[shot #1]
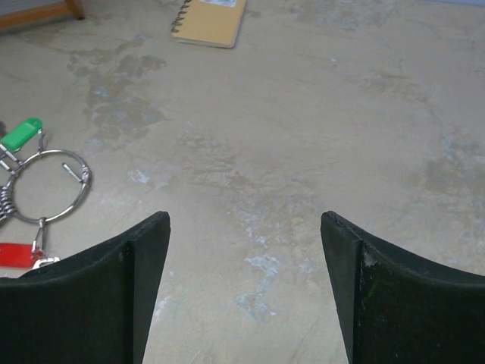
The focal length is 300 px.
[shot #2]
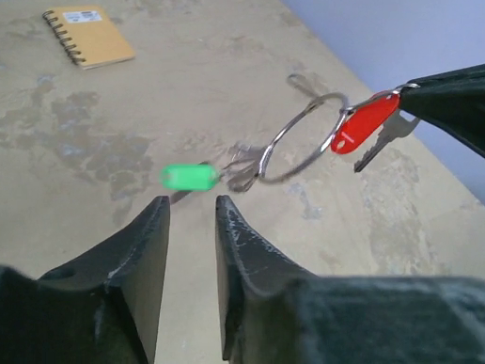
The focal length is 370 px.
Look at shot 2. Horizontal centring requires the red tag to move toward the left.
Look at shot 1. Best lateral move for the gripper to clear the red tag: right.
